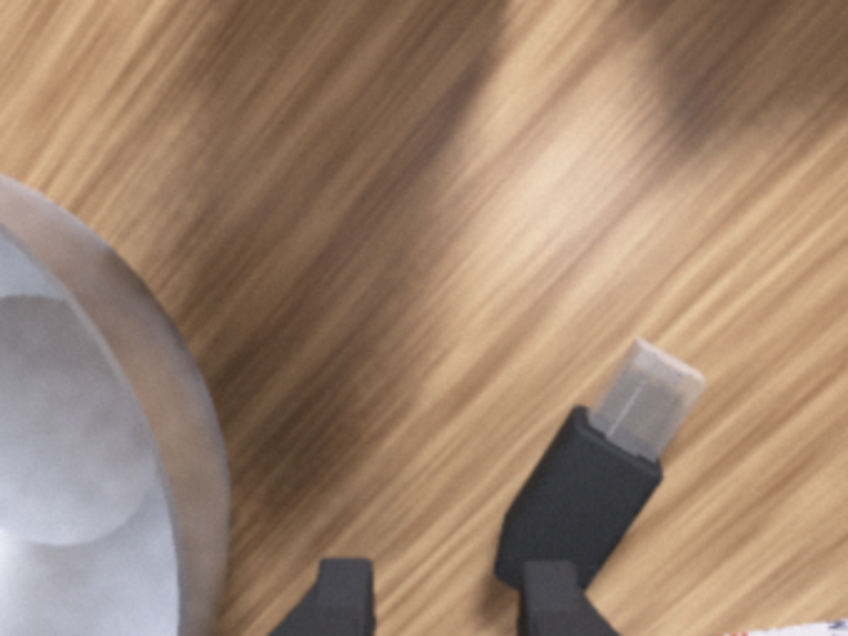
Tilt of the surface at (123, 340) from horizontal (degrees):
89
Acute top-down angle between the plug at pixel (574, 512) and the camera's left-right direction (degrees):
61
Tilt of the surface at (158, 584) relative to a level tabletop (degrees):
44
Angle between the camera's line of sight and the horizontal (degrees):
75
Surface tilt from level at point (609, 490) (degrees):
0
